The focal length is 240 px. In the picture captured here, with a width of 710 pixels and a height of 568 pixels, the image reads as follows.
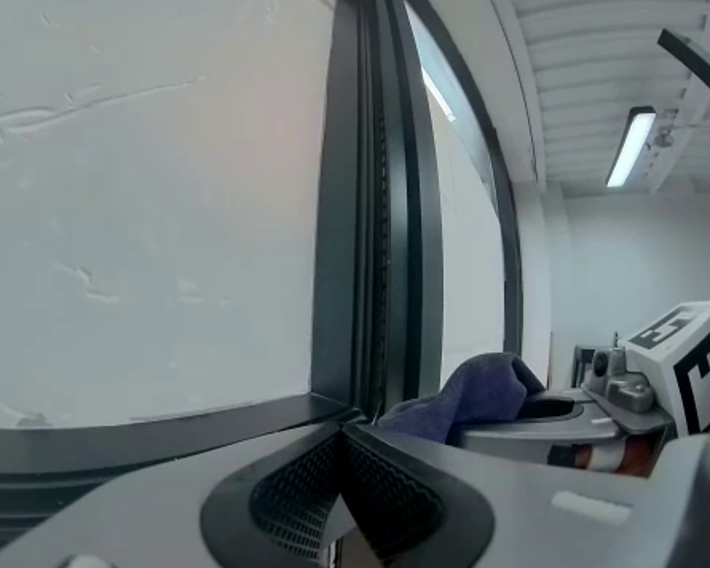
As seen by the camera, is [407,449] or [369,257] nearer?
[407,449]

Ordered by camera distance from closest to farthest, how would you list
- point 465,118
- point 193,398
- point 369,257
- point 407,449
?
point 407,449, point 193,398, point 369,257, point 465,118

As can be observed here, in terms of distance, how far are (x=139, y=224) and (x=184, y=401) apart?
131mm

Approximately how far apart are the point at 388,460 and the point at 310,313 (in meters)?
0.184

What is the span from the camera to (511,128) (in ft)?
5.396

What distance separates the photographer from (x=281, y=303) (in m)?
0.215

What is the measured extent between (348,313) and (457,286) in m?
0.537

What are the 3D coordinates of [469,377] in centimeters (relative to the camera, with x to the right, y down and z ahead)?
(7.3, 5.7, 13.7)

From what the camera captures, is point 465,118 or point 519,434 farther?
point 465,118

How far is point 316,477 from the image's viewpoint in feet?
0.244

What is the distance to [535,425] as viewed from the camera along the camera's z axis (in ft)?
0.355

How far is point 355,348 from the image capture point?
20.4 cm

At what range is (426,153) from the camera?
267mm

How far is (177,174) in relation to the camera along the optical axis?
0.493ft

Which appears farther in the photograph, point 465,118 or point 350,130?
point 465,118

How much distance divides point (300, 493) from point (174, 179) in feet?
0.692

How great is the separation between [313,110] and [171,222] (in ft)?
0.740

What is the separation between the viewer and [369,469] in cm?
7.3

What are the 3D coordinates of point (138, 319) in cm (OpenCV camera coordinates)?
(-14.4, 2.0, 12.3)

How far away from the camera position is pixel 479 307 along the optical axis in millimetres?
867

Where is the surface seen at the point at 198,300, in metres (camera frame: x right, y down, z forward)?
(-0.116, 0.010, 0.158)

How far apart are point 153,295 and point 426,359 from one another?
0.782 ft

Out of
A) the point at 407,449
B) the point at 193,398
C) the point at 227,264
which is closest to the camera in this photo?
the point at 407,449
